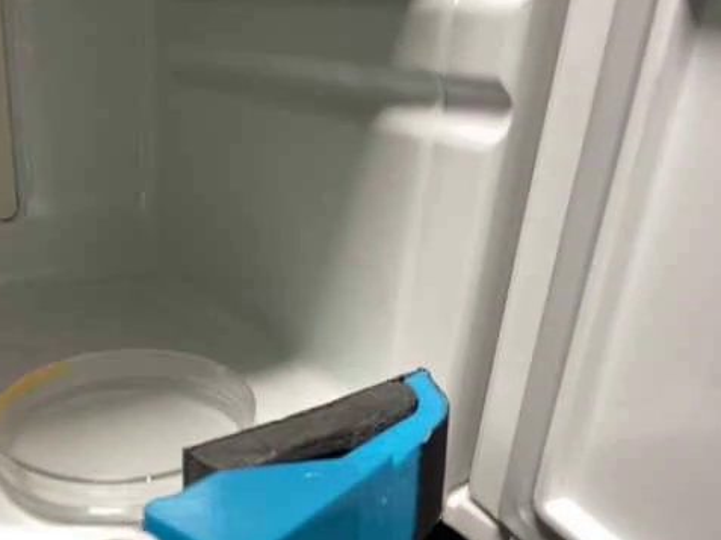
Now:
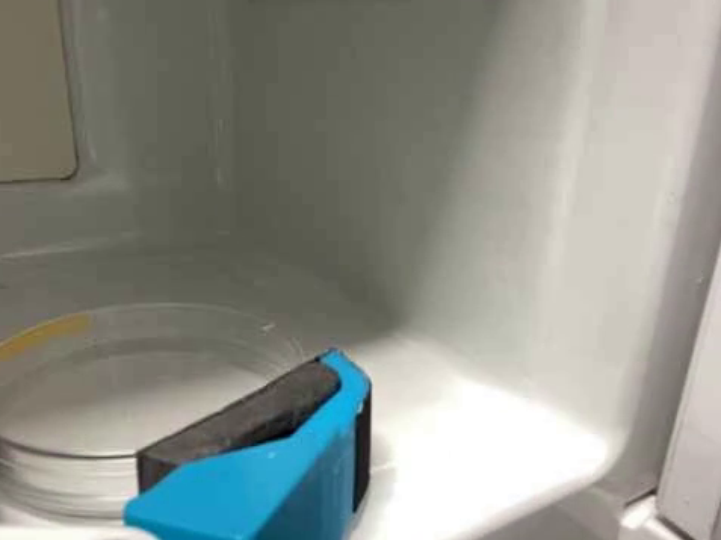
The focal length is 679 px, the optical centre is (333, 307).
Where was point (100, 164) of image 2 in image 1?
[38, 206]
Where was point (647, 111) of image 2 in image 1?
[456, 227]
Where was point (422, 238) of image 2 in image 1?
[312, 290]
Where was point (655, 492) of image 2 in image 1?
[468, 481]
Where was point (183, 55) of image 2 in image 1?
[115, 116]
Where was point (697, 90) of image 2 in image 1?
[484, 219]
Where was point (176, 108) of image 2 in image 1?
[107, 160]
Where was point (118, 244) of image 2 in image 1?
[51, 275]
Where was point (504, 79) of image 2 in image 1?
[370, 187]
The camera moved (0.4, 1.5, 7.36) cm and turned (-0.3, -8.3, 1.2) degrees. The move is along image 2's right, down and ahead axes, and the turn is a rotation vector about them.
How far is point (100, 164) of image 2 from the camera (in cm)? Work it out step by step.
Match in image 1: (38, 206)
Lens distortion: small
Without the rotation = (38, 206) rotated by (0.3, 8.3, -1.2) degrees = (147, 212)
Disparity in y = 212 − 164 = 48 px
Pixels from centre = 212 − 307 = -95 px
Depth = (focal length × move down − pixels from centre × move ahead) / disparity = (679 × 1.5 − (-95) × 7.36) / 48 = (1018.5 − (-699.2)) / 48 = 1717.7 / 48 = 35.8 cm
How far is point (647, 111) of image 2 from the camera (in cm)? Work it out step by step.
Match in image 1: (456, 227)
Lens distortion: small
Without the rotation = (456, 227) rotated by (0.3, 8.3, -1.2) degrees = (559, 217)
Disparity in y = 217 − 111 = 106 px
Pixels from centre = 217 − 307 = -90 px
Depth = (focal length × move down − pixels from centre × move ahead) / disparity = (679 × 1.5 − (-90) × 7.36) / 106 = (1018.5 − (-662.4)) / 106 = 1680.9 / 106 = 15.9 cm
